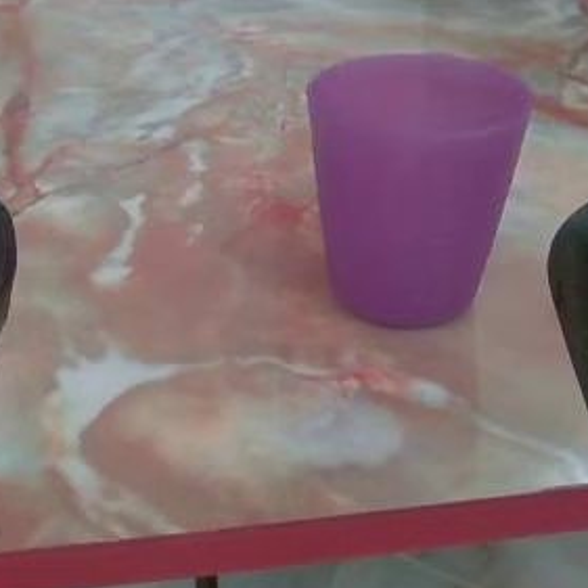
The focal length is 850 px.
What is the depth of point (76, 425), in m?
0.264
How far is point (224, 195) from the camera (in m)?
0.393
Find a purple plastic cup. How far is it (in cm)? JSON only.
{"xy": [409, 208], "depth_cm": 26.3}
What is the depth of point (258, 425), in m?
0.260
